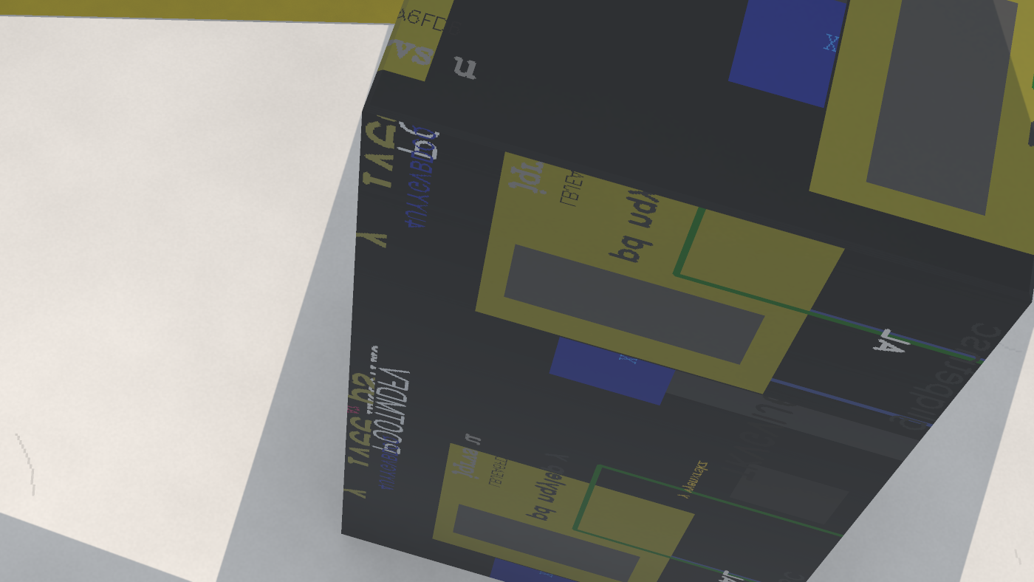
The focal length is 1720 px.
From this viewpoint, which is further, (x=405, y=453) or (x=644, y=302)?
(x=405, y=453)

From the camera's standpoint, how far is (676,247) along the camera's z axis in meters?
0.237

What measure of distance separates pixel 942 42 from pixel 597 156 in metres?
0.054

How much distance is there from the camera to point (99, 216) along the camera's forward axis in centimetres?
40.4

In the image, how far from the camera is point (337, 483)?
379 millimetres

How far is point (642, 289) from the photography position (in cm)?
24.9

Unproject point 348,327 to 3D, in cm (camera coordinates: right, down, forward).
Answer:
(-3.9, 0.8, 39.7)

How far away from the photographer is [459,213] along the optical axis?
0.244 m

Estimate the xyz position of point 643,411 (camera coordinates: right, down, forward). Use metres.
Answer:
(0.021, 0.020, 0.283)

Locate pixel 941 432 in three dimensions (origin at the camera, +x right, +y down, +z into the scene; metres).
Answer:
(0.099, 0.033, 0.401)

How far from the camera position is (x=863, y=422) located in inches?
10.48

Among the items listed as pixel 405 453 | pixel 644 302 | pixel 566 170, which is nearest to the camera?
pixel 566 170

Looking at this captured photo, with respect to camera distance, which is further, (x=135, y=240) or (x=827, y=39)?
(x=135, y=240)

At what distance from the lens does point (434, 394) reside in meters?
0.299

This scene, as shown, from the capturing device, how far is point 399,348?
287 millimetres

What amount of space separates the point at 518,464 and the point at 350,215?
11.5 centimetres

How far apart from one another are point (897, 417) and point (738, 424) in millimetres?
27

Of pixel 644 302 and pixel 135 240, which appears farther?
pixel 135 240

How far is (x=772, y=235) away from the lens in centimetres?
22.8

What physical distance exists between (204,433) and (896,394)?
7.02 inches

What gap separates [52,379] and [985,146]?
22.7cm

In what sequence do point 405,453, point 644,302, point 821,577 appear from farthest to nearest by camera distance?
point 821,577, point 405,453, point 644,302

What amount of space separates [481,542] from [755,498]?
0.075 meters
